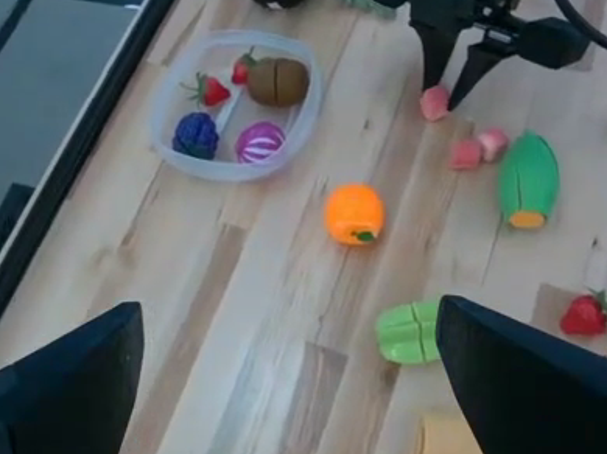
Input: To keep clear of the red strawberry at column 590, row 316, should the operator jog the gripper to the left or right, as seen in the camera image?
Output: left
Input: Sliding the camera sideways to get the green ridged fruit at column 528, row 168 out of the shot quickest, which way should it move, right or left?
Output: left
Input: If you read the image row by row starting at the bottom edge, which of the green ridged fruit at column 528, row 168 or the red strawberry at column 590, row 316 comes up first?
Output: the red strawberry
